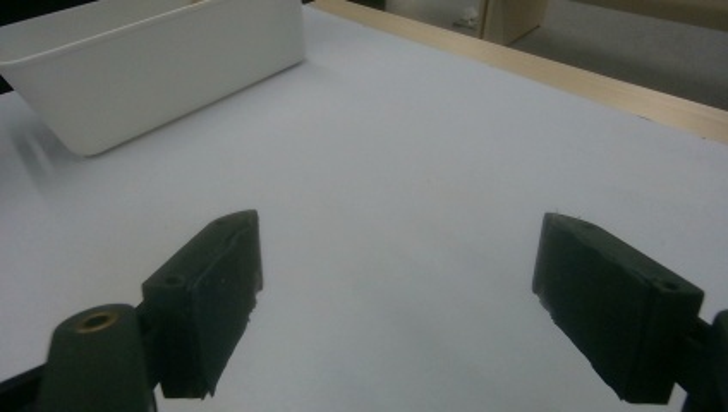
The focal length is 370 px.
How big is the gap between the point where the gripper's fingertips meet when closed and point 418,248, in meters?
0.14

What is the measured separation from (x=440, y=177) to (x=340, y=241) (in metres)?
0.10

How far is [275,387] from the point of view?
0.632 ft

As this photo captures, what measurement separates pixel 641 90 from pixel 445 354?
372 millimetres

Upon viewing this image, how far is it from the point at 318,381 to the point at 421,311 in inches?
2.68

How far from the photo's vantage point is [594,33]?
197.7 cm

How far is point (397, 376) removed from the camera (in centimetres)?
19.2

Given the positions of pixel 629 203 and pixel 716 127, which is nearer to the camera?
pixel 629 203

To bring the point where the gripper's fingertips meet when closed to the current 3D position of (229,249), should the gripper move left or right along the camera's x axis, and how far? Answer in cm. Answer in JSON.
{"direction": "left", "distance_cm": 3.7}

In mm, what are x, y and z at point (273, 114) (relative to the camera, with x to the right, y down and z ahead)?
(-89, -91, 371)

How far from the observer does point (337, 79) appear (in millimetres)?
411

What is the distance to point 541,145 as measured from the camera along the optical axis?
30.9 cm

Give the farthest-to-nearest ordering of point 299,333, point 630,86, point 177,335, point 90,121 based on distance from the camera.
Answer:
point 630,86, point 90,121, point 299,333, point 177,335

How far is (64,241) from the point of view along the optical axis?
0.27 m

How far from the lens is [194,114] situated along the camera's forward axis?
38.0cm

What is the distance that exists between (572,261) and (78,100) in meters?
0.37

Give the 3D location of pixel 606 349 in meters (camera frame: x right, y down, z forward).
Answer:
(0.047, 0.028, 0.072)

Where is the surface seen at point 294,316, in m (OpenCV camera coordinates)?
(-0.040, 0.065, 0.219)

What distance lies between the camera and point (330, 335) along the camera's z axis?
21.0 centimetres

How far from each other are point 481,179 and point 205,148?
24.2cm

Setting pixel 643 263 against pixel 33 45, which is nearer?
pixel 643 263

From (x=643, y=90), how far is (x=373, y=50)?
29.6 cm

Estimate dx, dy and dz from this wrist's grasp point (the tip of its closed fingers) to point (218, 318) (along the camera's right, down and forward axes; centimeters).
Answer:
(-3.7, 1.5, -4.0)

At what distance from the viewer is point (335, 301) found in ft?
0.73

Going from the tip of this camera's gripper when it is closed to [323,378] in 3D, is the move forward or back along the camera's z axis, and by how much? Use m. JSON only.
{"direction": "forward", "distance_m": 0.081}

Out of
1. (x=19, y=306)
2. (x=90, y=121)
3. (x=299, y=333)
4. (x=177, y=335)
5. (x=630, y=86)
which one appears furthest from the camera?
(x=630, y=86)
